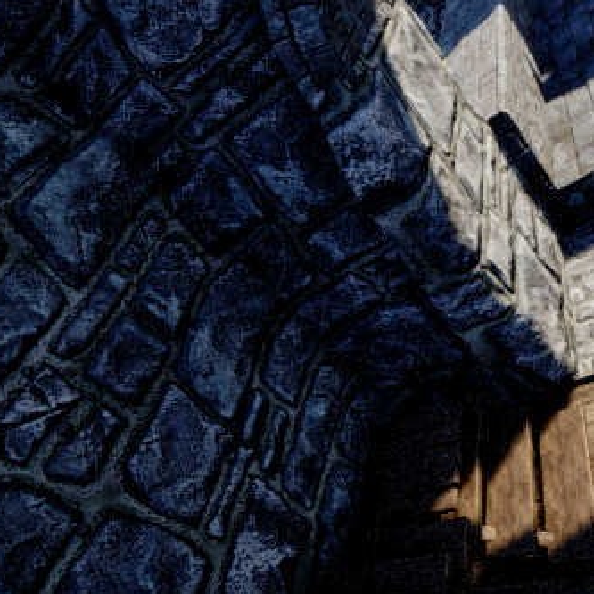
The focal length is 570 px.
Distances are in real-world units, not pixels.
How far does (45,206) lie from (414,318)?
2.70m

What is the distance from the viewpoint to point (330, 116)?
11.3 feet

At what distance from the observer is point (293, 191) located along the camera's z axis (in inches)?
157

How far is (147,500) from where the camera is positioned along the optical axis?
311 centimetres

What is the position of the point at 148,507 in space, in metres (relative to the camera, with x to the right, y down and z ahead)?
(-0.81, 1.18, 3.09)

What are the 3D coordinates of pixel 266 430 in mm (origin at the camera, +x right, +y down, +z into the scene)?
(-207, 963, 3968)

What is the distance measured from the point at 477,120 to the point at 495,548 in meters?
3.54

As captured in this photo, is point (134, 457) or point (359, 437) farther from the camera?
point (359, 437)

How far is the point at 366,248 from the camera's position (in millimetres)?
4154

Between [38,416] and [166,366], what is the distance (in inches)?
34.2

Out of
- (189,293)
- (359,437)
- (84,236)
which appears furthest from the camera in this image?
(359,437)

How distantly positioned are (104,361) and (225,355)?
0.92m

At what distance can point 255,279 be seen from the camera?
4409mm

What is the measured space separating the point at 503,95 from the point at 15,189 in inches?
172

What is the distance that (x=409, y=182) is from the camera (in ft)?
11.5

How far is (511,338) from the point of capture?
13.3ft

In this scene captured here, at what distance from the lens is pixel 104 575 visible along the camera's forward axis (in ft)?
9.09

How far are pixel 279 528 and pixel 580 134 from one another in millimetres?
5064

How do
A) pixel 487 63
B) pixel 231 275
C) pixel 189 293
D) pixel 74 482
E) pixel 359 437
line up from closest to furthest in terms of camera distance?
pixel 74 482
pixel 189 293
pixel 231 275
pixel 359 437
pixel 487 63

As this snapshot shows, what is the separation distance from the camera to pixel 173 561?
3059 millimetres

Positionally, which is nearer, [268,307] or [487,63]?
[268,307]

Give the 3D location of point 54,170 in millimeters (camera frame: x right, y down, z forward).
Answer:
(-1469, -747, 3620)

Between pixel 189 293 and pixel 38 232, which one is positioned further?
pixel 189 293
